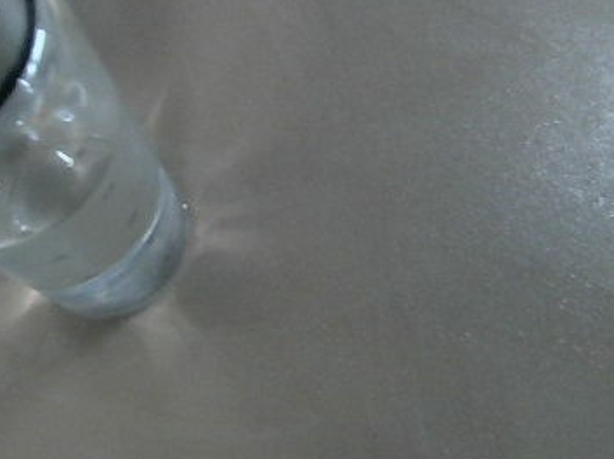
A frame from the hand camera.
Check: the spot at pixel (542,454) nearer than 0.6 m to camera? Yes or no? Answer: yes
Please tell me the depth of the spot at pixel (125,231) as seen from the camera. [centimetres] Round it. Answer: roughly 22 cm
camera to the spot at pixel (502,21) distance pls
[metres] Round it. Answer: roughly 0.30 m
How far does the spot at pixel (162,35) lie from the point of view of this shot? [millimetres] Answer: roughly 306 mm
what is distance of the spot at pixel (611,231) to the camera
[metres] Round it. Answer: roughly 0.29 m
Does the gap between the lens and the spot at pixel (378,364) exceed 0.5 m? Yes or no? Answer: no
